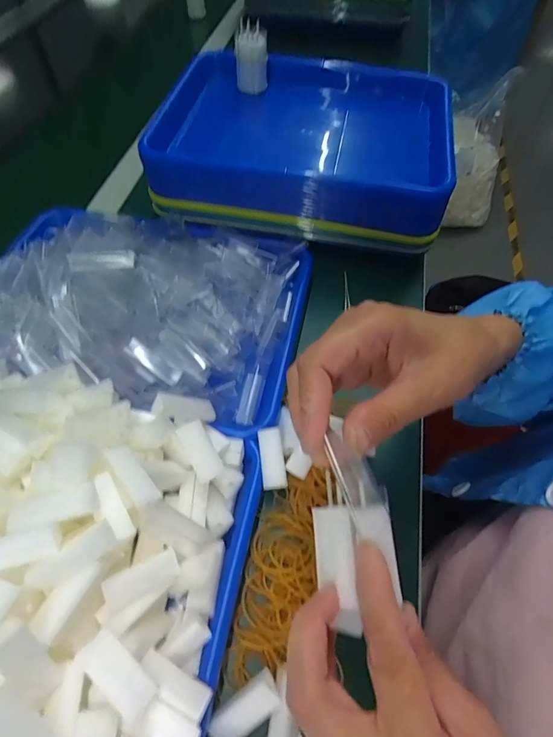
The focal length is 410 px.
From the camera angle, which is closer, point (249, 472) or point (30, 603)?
point (30, 603)

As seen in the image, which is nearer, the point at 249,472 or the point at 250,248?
the point at 249,472

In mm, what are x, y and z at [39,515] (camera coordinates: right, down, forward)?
(-130, 81, 225)

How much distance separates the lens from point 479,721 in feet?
0.57

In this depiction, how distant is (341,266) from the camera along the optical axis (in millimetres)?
498

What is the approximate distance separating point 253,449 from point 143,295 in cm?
16.8

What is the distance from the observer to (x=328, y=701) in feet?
0.53

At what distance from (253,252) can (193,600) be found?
0.33 metres

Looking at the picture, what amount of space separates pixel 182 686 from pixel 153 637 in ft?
0.14

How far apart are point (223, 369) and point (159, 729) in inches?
9.90

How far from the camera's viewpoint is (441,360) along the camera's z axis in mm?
205

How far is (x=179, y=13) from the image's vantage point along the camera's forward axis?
994 millimetres

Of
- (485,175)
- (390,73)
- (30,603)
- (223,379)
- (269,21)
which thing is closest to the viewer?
(30,603)

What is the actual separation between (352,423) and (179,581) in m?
0.17

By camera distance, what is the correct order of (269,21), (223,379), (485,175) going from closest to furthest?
(223,379) → (269,21) → (485,175)

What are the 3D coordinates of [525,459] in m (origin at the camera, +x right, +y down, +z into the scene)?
(0.229, 0.084, 0.376)

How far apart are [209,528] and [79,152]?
1.93 meters

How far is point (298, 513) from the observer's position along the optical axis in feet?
1.06

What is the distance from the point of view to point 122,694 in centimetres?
21.2

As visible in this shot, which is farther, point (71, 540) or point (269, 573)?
point (269, 573)

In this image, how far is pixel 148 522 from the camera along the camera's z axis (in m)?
0.26

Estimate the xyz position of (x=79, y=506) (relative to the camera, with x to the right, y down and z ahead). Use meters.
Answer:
(-0.112, 0.079, 0.233)

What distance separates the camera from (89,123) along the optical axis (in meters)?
1.64
